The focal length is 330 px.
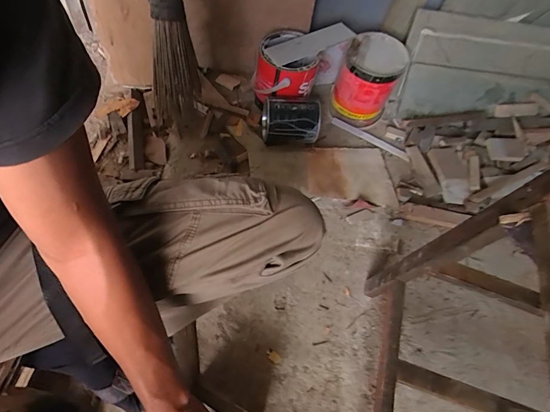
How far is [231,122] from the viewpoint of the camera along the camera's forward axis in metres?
0.862

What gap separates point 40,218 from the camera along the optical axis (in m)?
0.239

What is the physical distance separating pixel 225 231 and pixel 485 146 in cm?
83.0

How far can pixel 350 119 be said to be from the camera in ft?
3.086

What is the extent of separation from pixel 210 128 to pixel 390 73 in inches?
17.82

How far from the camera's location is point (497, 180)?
86.8 cm

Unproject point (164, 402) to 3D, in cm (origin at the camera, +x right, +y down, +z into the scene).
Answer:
(-12.7, 22.4, 37.2)

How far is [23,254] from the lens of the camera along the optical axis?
326mm

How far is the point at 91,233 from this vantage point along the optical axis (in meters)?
0.265

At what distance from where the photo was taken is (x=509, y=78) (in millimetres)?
916

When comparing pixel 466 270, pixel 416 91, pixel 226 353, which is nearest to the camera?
pixel 466 270

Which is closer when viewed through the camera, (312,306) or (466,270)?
(466,270)

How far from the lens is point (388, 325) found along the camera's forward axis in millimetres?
569

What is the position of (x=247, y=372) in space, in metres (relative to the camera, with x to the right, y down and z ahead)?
(-0.051, 0.293, 0.585)

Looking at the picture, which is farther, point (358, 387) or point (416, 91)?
point (416, 91)

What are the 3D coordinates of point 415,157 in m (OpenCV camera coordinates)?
(0.355, -0.123, 0.889)

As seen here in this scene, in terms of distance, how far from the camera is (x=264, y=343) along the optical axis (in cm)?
62.3

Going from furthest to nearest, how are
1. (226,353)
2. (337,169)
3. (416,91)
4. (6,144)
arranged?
(416,91), (337,169), (226,353), (6,144)

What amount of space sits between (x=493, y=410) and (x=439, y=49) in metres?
0.787

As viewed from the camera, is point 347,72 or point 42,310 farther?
point 347,72

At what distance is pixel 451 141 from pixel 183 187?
0.790 meters

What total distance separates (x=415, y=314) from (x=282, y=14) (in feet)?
2.462

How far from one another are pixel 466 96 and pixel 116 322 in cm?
96.6
